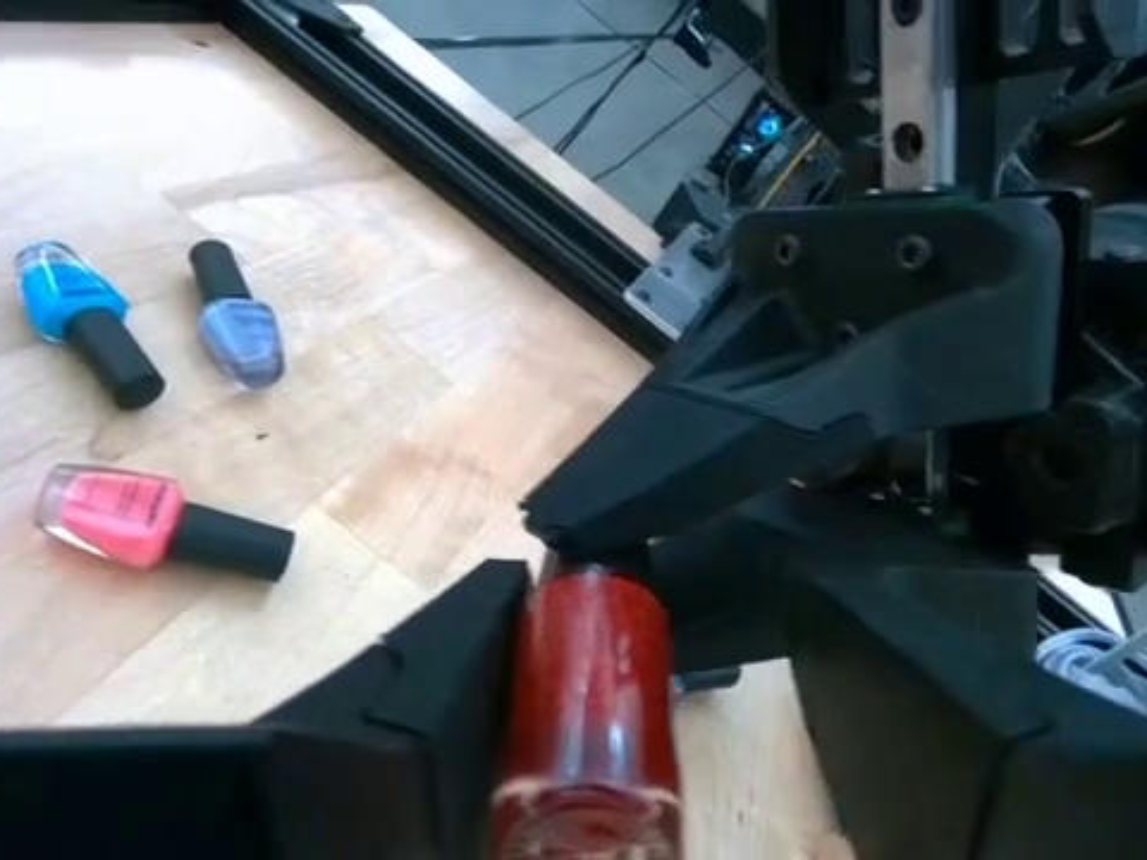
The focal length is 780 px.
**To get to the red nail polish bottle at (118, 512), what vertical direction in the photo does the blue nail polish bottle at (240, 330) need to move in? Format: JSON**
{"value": "down"}

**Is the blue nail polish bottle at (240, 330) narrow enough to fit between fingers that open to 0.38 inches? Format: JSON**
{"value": false}

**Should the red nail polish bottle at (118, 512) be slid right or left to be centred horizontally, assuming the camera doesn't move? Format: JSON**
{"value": "right"}

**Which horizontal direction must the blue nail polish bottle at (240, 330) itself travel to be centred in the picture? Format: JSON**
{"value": "right"}

